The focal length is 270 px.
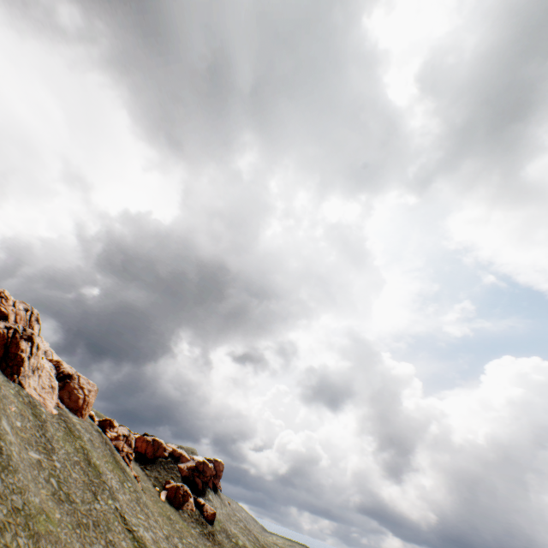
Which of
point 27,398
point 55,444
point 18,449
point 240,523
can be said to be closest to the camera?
point 18,449

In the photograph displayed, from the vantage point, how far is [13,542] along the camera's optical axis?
786 inches

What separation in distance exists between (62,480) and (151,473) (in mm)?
37330

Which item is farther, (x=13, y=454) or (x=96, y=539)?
(x=96, y=539)

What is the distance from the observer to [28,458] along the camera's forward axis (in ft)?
94.4

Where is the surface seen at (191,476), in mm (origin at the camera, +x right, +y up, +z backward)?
(-19922, -48824, -66062)

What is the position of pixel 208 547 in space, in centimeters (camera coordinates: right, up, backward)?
(-1210, -5055, -5062)

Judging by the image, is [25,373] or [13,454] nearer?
[13,454]

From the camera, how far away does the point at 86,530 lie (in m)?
28.4

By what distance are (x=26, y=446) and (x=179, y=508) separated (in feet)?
131

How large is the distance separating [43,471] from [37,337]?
2275 cm

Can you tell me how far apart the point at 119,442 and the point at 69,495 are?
25084 millimetres

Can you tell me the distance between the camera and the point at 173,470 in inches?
2566

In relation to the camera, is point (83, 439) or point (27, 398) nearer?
point (27, 398)

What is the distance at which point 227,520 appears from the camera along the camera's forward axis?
67562mm

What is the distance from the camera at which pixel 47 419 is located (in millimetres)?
37750

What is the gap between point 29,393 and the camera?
39156 millimetres

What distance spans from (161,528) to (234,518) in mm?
39268

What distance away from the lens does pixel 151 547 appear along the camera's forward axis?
1321 inches

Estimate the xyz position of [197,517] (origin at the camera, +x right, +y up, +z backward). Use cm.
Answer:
(-1579, -5020, -5647)

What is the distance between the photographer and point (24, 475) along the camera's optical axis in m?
25.3

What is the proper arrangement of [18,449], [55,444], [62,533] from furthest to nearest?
[55,444]
[18,449]
[62,533]

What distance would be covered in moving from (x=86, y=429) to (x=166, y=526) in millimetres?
21350
